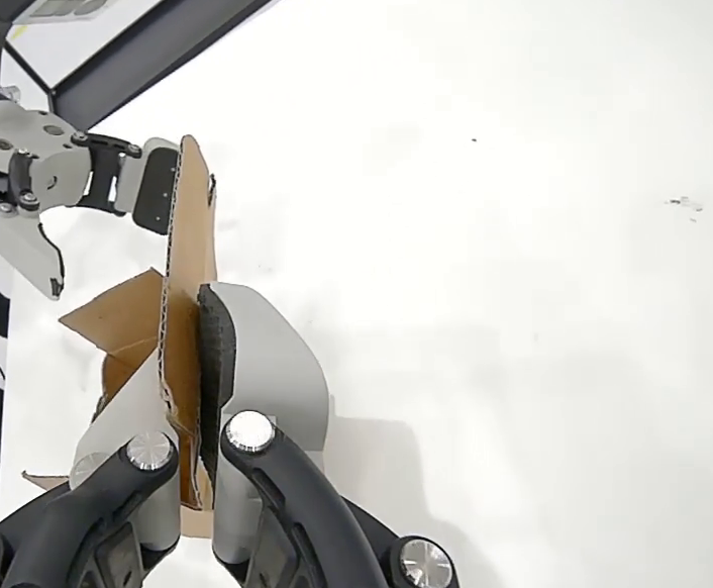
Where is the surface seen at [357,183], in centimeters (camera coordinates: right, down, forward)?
(-0.2, -7.4, 34.3)

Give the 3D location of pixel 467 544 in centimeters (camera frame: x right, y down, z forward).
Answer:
(4.7, 11.0, 22.6)

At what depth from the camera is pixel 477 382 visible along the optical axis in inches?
10.22

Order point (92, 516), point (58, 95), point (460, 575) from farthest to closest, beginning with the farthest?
1. point (58, 95)
2. point (460, 575)
3. point (92, 516)

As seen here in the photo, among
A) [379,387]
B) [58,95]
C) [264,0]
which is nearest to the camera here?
[379,387]

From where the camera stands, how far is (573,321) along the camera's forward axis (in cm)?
26.2

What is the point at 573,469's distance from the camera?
0.759ft

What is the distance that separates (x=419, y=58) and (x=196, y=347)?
338mm

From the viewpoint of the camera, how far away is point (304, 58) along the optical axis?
0.428 metres

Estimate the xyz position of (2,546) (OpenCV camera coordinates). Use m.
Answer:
(-0.052, 0.039, 0.061)

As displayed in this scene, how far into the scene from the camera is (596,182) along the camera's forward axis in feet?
0.966

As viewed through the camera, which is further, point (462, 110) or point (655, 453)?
point (462, 110)

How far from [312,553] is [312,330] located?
9.06 inches

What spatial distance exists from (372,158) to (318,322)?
12.7 cm

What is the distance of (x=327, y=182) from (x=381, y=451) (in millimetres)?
188

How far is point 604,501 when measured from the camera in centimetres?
22.3

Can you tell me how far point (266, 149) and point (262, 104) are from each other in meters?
0.056

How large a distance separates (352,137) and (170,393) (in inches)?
11.96

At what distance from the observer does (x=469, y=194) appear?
0.314m

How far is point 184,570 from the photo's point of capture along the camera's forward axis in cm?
24.6

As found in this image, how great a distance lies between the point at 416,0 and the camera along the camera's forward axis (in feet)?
1.365

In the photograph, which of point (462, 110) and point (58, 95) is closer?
point (462, 110)

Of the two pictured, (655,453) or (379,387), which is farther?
(379,387)
